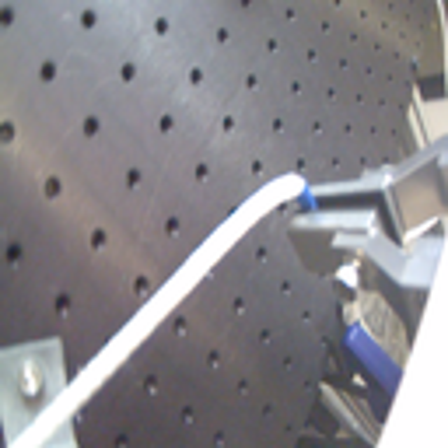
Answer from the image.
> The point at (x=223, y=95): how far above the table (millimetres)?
0mm
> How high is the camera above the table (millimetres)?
147mm
